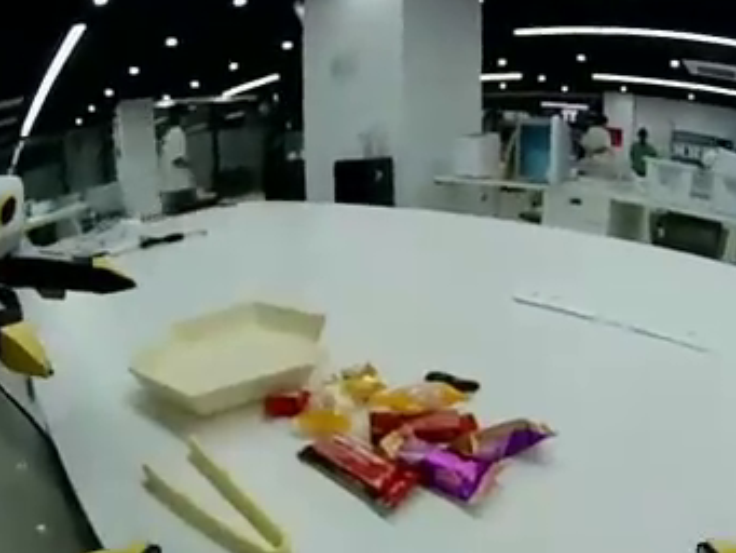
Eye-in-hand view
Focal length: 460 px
foreground pick, the surface at 342,87 vs the surface at 83,154 ... the surface at 342,87
foreground pick, the surface at 542,484 vs the surface at 717,102 ... the surface at 542,484
foreground pick, the surface at 368,35 vs the surface at 575,46 ... the surface at 368,35
line length the surface at 368,35 to the surface at 83,154 ... 4.29 metres
the surface at 126,191 depth value ... 5.34 metres
direct distance the surface at 717,102–the surface at 126,191 ... 8.40 metres
